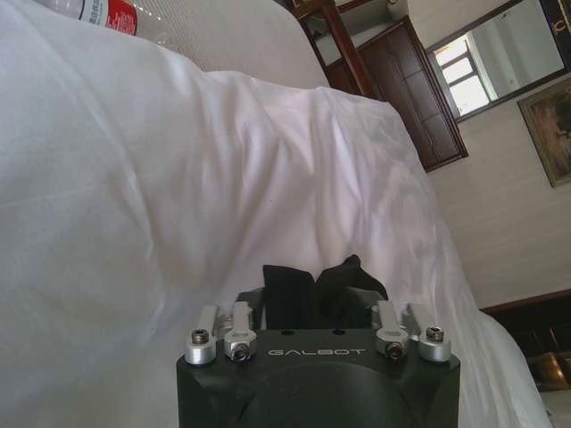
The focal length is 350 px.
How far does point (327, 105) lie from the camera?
0.527 meters

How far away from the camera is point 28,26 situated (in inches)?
5.12

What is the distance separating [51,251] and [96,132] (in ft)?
0.156

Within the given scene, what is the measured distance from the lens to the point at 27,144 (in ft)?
0.341

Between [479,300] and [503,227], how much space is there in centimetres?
77.9

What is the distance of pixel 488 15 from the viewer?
276.4 cm

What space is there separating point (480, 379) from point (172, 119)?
859mm

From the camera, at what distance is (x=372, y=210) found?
1.583 ft

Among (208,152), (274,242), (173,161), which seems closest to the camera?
(173,161)

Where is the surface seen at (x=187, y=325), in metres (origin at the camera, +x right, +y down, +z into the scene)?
(-0.047, 0.050, 0.166)

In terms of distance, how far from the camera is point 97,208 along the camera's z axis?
122 millimetres

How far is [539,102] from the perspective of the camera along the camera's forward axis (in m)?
2.850

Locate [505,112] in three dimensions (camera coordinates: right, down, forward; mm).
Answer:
(1848, -898, 2955)

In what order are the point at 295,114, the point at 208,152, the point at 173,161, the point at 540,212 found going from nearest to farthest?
the point at 173,161, the point at 208,152, the point at 295,114, the point at 540,212

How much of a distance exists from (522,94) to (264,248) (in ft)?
11.219

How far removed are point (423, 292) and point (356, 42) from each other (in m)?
2.933

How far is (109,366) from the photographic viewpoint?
0.404 feet

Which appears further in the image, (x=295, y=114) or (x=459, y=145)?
(x=459, y=145)

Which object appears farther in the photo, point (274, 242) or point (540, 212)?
point (540, 212)

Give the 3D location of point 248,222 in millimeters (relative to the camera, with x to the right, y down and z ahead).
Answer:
(-25, 2, 229)

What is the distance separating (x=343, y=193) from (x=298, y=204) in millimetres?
128

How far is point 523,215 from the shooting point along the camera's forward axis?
3.136 m

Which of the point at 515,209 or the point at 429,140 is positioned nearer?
the point at 429,140
